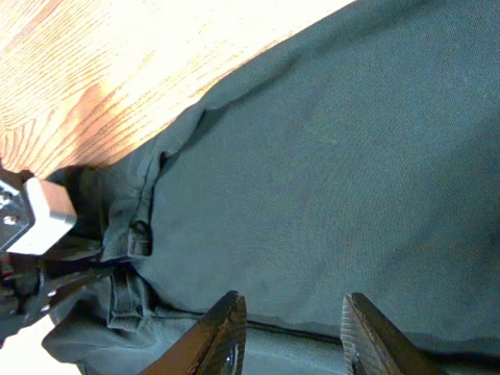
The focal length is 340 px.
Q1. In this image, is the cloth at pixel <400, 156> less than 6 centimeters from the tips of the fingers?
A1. no

